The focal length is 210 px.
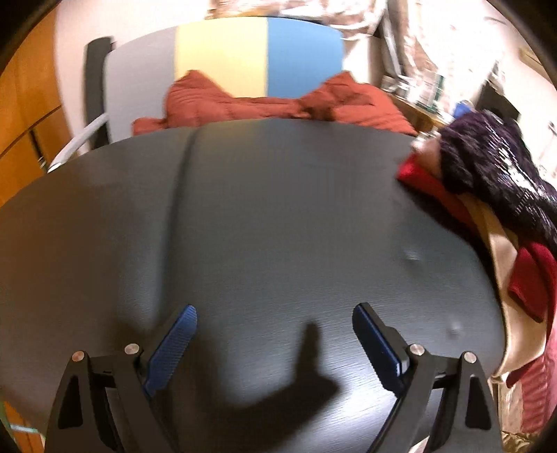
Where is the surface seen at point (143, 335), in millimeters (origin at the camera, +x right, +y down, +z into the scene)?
(-107, 76, 140)

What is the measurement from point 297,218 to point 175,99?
63.3 cm

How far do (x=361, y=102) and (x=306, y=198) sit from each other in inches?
23.00

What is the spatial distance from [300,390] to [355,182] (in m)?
0.266

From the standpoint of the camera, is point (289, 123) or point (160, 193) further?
point (289, 123)

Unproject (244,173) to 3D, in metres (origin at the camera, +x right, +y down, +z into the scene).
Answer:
(-0.041, -0.094, 0.278)

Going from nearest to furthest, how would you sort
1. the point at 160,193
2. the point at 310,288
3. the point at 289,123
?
the point at 310,288, the point at 160,193, the point at 289,123

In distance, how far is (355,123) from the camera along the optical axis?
0.508 m

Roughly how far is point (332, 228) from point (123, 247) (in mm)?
231

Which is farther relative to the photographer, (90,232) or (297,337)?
(90,232)

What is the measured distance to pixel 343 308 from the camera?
167mm

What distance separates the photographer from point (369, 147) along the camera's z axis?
0.373 meters

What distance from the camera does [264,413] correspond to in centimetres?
11.3

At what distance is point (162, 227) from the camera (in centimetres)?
21.2

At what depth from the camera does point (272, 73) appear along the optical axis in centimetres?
70.9

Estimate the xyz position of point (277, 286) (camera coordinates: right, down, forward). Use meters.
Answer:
(0.003, 0.037, 0.178)

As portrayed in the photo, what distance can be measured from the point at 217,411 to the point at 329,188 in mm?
269

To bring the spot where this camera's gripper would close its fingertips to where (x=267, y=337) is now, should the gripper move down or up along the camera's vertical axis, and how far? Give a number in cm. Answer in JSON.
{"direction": "down", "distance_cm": 3.6}

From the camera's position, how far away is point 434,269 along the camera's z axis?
0.639 ft

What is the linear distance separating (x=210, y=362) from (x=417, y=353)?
5.23 inches

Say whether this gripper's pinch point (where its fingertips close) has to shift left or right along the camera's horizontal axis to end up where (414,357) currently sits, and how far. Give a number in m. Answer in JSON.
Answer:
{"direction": "right", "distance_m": 0.055}

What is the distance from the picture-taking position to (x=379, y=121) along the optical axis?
1.681 feet

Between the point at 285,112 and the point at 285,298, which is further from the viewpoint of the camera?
the point at 285,112

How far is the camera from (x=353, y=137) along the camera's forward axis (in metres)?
0.394

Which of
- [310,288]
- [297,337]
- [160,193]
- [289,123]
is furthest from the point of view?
[289,123]

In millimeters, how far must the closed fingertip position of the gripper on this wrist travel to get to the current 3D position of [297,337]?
46

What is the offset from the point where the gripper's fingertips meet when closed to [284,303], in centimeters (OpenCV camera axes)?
(0.9, 1.4, 3.8)
